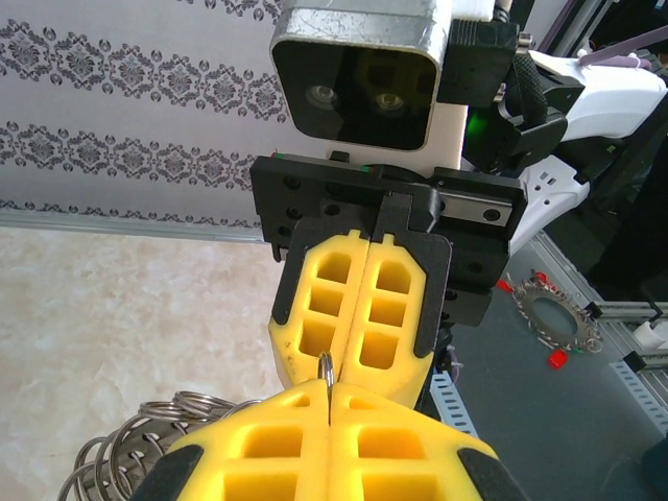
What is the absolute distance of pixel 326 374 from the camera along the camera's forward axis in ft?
0.371

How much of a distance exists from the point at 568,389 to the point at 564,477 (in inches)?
6.06

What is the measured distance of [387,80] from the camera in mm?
104

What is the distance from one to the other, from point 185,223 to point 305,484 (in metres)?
0.707

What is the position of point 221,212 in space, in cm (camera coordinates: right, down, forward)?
(-18.5, -7.3, 72.3)

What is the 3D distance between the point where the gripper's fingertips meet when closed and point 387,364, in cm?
3.7

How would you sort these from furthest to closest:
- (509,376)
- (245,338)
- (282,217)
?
(509,376) → (245,338) → (282,217)

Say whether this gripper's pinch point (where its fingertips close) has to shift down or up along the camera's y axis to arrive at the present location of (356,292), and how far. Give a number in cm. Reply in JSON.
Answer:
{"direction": "up", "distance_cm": 2.2}

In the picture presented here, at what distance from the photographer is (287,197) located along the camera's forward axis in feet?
0.516

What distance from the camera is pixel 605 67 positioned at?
34.0 centimetres

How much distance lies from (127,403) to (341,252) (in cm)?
40.1

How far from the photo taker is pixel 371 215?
0.143m

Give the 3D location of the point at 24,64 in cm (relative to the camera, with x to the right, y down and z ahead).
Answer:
(-37.6, -23.6, 50.5)

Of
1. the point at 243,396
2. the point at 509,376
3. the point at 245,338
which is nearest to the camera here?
the point at 243,396

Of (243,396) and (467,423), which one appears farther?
(467,423)

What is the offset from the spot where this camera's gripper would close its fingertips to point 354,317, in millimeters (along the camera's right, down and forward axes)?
(7, -15, 30)

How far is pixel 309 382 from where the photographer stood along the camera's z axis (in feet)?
0.294

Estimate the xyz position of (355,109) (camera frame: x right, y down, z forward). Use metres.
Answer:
(0.008, -0.041, 0.117)

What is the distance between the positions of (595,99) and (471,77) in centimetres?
27.2

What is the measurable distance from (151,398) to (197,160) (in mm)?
366

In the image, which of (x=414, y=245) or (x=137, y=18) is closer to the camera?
(x=414, y=245)

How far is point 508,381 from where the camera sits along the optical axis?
0.609 meters

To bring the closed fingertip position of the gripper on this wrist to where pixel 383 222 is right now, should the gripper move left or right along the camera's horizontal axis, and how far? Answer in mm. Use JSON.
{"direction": "right", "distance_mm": 18}

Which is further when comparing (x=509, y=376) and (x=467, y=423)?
(x=509, y=376)

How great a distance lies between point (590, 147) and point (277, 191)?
37.1 cm

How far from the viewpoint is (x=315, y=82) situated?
11.0 centimetres

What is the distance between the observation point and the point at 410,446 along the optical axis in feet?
0.234
